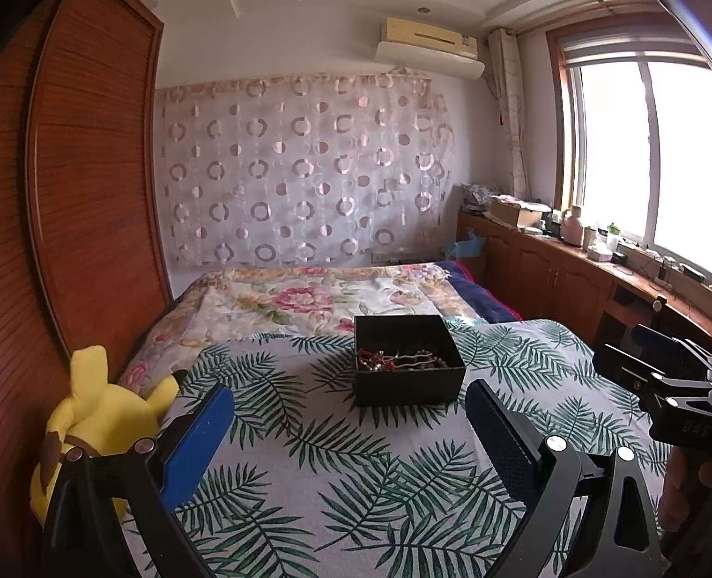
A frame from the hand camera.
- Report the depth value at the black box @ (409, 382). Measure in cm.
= 30.6
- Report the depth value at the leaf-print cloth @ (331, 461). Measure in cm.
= 25.2
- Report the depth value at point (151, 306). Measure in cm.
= 102.1
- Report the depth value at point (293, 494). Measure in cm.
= 21.2
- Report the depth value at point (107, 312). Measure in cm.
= 69.4
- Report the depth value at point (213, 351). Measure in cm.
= 42.0
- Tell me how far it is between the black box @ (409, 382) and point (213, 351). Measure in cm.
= 31.2
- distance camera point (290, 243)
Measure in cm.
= 214.7
